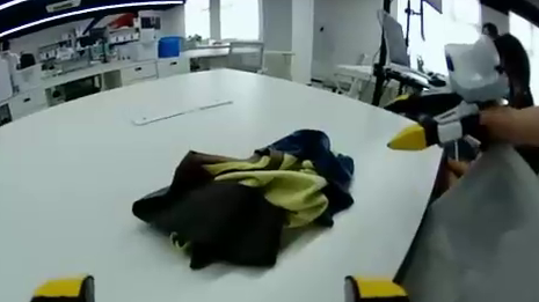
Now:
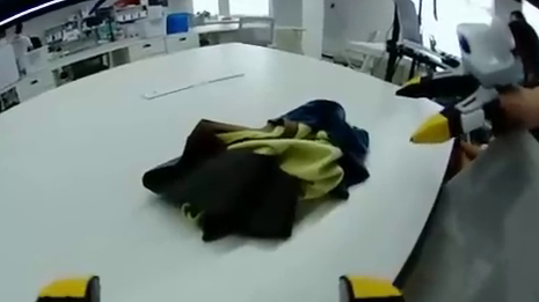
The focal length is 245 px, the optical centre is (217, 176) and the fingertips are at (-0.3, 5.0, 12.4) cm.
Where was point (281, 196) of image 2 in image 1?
[265, 225]
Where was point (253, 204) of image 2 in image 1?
[238, 233]
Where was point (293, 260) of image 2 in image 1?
[279, 287]
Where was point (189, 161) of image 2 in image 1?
[177, 192]
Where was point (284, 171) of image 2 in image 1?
[269, 202]
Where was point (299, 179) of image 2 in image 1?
[284, 209]
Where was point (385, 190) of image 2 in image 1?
[370, 214]
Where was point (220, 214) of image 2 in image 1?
[207, 243]
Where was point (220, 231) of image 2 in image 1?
[207, 260]
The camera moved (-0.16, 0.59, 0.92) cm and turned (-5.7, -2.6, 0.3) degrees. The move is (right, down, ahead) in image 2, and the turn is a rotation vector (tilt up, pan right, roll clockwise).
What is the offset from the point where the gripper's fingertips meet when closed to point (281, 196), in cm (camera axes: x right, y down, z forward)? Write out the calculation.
In image 1: (265, 225)
Lens distortion: small
Corrected for the turn = (265, 225) rotated by (5.7, 2.6, -0.3) degrees = (276, 200)
Parallax in x = 276 - 281 = -5 px, too small to triangulate
Estimated depth ≈ 22.6 cm
Right of the camera = (x - centre x) * depth / focal length = (281 - 217) * 22.6 / 245 = 5.9 cm
Down from the camera = (y - centre y) * depth / focal length = (196 - 176) * 22.6 / 245 = 1.8 cm
From the fingertips = (right, down, depth) - fingertips = (5.9, 1.8, 22.6) - (-0.3, 5.0, 12.4) = (6.2, -3.2, 10.2) cm
Would the fingertips close on that exact spot? no
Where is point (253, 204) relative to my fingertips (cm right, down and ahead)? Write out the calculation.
In image 1: (238, 233)
Lens distortion: small
Corrected for the turn = (238, 233) rotated by (5.7, 2.6, -0.3) degrees = (249, 208)
Parallax in x = 249 - 253 = -4 px, too small to triangulate
Estimated depth ≈ 22.4 cm
Right of the camera = (x - centre x) * depth / focal length = (253 - 217) * 22.4 / 245 = 3.3 cm
Down from the camera = (y - centre y) * depth / focal length = (204 - 176) * 22.4 / 245 = 2.6 cm
From the fingertips = (right, down, depth) - fingertips = (3.3, 2.6, 22.4) - (-0.3, 5.0, 12.4) = (3.6, -2.4, 10.0) cm
Would the fingertips close on that exact spot? no
